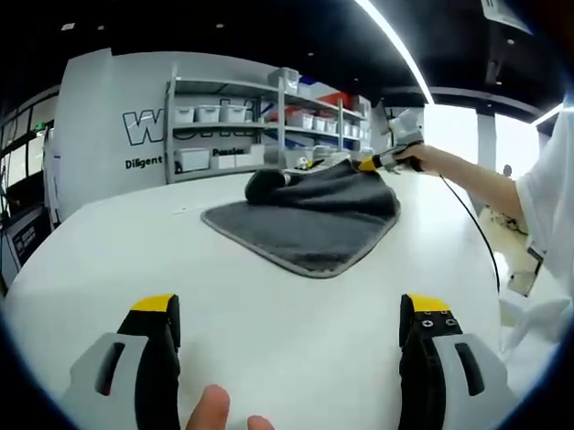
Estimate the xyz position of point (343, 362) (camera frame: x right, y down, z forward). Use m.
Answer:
(0.038, 0.100, 0.099)

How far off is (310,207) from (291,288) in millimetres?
249

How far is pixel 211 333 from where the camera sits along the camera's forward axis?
0.407ft

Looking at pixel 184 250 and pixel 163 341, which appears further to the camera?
pixel 184 250

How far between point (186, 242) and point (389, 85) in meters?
5.619

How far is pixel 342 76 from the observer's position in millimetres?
3419

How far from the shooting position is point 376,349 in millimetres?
105

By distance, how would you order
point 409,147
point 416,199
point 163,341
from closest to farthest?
point 163,341, point 409,147, point 416,199

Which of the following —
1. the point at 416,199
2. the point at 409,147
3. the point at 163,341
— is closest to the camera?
the point at 163,341

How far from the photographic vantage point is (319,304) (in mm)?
159

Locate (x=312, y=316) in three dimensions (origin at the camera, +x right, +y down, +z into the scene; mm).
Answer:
(21, 85, 146)

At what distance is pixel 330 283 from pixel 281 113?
268.7cm

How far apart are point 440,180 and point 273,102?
2900 millimetres

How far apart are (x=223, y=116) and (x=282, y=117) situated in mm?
814

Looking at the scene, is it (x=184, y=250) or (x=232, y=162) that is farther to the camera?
(x=232, y=162)

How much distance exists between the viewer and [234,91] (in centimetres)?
224.7

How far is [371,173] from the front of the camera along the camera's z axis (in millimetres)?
435

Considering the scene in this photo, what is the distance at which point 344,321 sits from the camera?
0.137 metres

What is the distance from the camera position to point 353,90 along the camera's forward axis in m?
4.178

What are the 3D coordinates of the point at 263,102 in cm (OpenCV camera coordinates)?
(-40.6, -190.6, 287.3)

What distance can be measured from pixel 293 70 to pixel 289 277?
3242mm

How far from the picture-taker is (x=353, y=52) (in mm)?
2423

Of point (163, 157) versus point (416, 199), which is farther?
point (163, 157)
